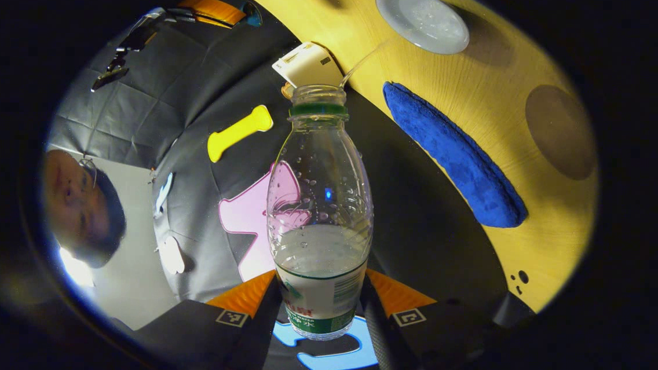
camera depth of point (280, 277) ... 0.09 meters
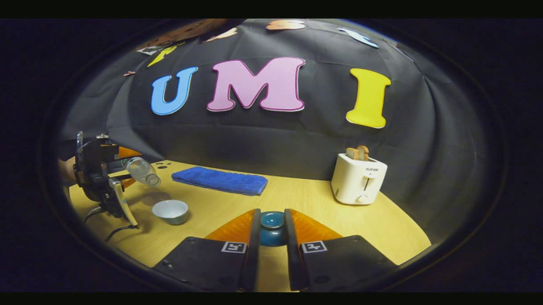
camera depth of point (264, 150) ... 0.52 meters
